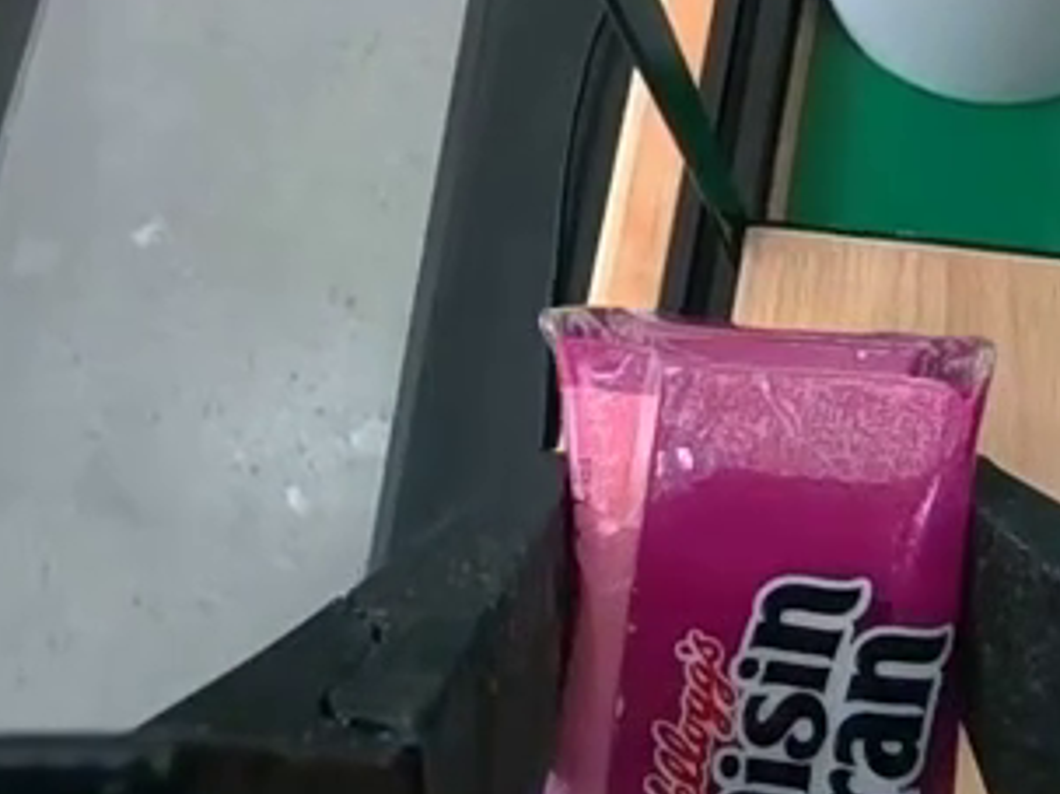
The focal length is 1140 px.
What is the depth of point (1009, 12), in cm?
23.6
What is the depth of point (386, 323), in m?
1.210
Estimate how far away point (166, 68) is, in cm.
134.8
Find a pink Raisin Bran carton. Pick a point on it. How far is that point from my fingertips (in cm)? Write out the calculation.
Where the fingertips would meet: pixel (755, 502), depth ≈ 11.0 cm
Pink Raisin Bran carton: pixel (767, 445), depth ≈ 9.5 cm
Forward = object depth - fingertip depth = 9.5 - 11.0 = -1.5 cm
Right of the fingertips ≈ 0.0 cm
Down from the fingertips ≈ -0.7 cm
Distance = sqrt(forward^2 + right^2 + down^2) = sqrt((-1.5)^2 + 0.0^2 + (-0.7)^2) = 1.7 cm
